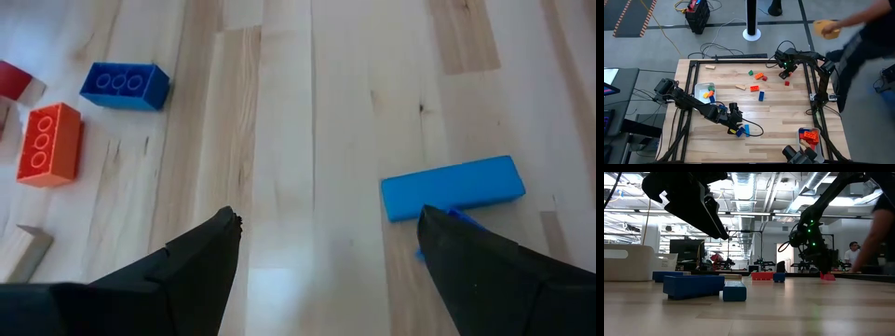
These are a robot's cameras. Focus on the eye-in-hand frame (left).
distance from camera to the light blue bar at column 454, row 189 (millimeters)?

About 174 millimeters from the camera.

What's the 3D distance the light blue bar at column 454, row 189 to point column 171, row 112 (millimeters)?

Estimated: 219 millimeters.

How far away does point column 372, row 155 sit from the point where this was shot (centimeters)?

It's roughly 20.6 centimeters from the lens.

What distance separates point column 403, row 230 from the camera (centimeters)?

I'd say 18.6 centimeters.

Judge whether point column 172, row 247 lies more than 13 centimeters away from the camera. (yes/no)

No.

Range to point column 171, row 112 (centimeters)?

It's about 25.1 centimeters away.

